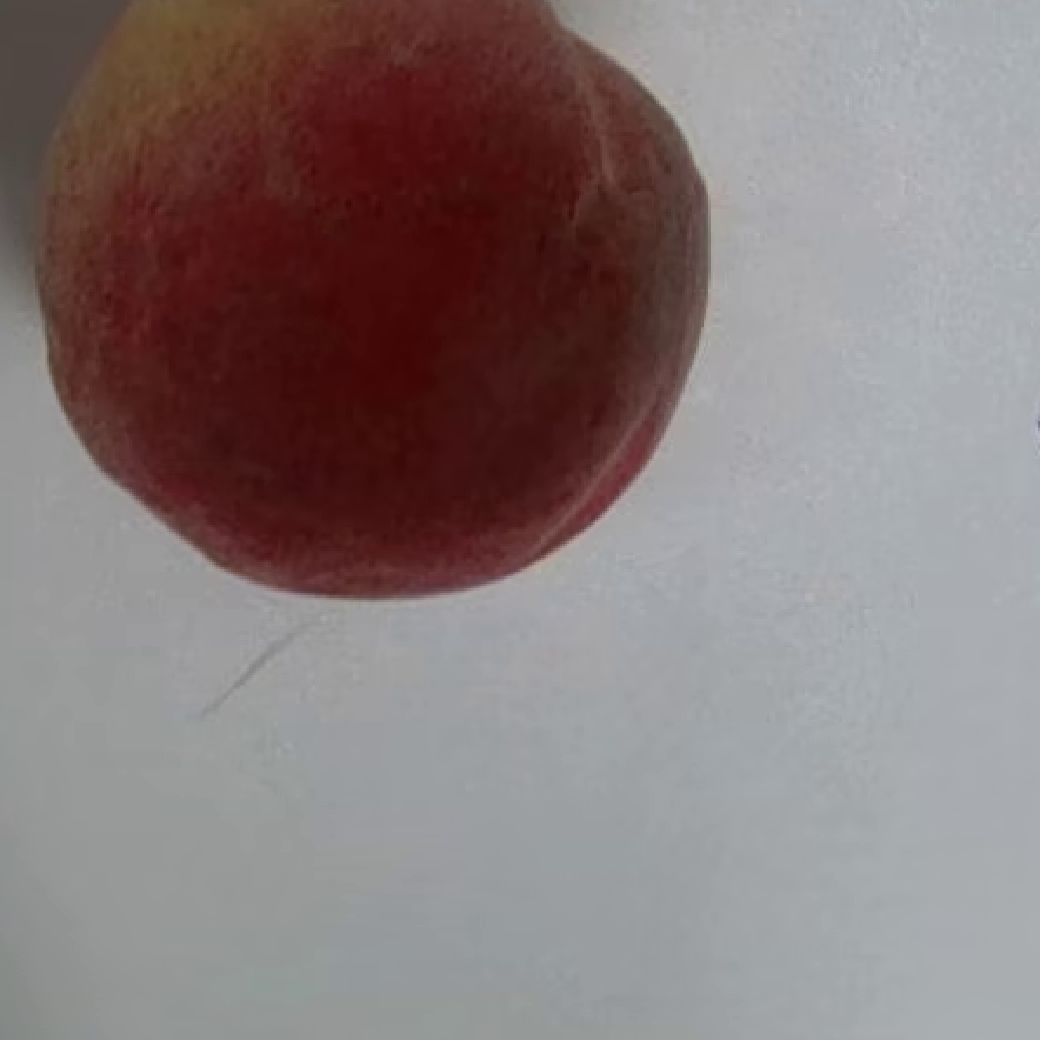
would the peach @ (368, 243) be more than 100 millimeters across
Answer yes or no. no
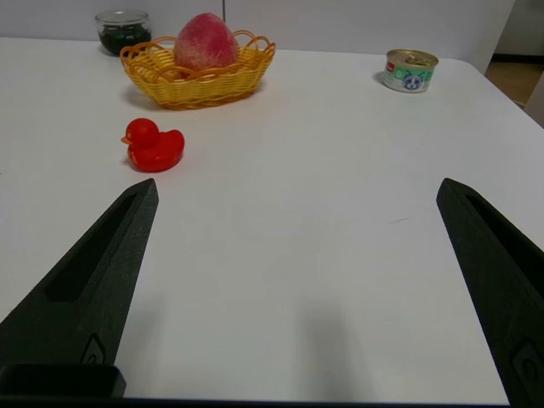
would the toy duck @ (154, 149) be more than 23 millimeters across
Answer yes or no. yes
